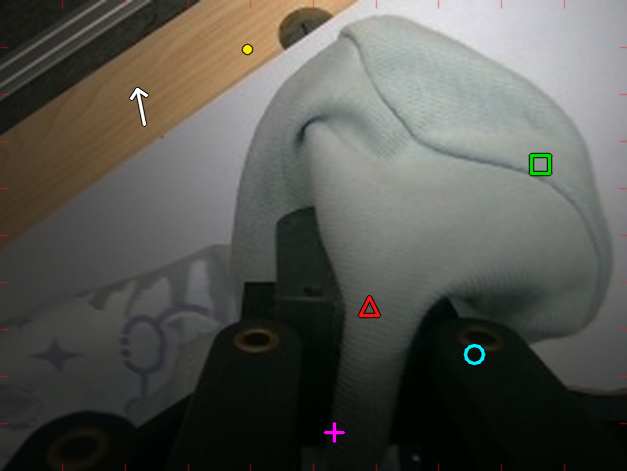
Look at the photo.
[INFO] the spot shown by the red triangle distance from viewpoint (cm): 8.3
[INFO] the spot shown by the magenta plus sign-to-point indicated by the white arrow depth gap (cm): 34.0
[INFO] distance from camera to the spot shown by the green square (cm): 9.9
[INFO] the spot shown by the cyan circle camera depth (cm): 7.2
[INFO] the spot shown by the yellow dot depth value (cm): 43.4
